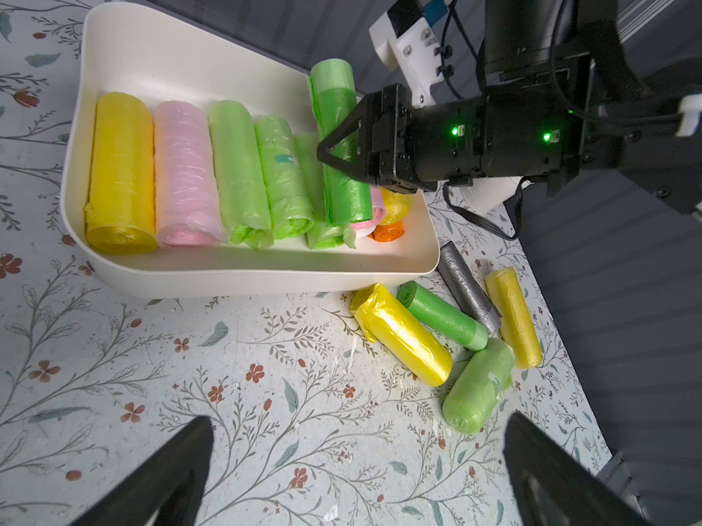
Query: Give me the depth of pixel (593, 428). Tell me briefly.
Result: Its depth is about 563 millimeters.
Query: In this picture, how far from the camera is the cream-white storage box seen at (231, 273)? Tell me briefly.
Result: About 229 millimeters.
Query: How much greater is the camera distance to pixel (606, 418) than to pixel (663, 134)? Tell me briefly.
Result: The gap is 453 millimeters.
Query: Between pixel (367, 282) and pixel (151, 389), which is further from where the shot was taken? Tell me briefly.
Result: Pixel (367, 282) is more distant.
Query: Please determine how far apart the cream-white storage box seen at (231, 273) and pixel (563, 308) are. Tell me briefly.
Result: It's about 725 millimeters.
